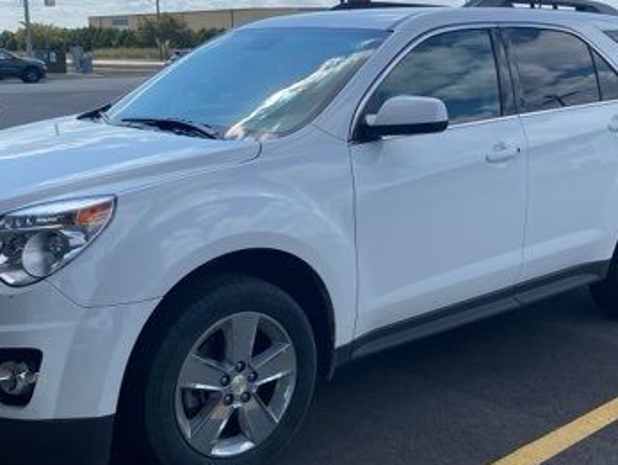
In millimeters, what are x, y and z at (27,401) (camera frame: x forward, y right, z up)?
(2950, -923, -555)

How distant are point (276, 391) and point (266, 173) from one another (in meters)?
0.86

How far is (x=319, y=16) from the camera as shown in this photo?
14.8 feet

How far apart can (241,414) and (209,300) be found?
0.52 metres

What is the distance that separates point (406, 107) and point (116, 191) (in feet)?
4.00

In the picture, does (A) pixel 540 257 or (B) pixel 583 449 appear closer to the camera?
(B) pixel 583 449

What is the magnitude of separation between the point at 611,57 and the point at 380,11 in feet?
4.98

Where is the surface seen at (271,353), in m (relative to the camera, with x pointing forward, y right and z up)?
(3.48, -0.14, -0.47)

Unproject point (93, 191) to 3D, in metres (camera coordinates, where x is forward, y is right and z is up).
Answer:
(3.08, -0.74, 0.14)

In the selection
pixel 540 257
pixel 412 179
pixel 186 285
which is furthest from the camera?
pixel 540 257

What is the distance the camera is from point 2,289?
2.92 m

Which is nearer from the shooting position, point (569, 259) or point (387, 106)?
point (387, 106)

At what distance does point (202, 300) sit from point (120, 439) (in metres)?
0.61

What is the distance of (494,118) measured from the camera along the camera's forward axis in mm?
4322

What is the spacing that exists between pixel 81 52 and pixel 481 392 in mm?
57102

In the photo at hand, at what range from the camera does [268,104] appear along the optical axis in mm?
3874

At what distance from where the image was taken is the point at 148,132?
3850 millimetres

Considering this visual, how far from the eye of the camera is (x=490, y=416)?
13.3 feet

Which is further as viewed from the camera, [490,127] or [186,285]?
[490,127]

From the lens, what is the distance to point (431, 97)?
4.06m

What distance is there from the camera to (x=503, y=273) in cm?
439

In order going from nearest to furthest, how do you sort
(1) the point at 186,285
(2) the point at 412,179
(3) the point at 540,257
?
(1) the point at 186,285 → (2) the point at 412,179 → (3) the point at 540,257

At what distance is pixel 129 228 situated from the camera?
3018mm
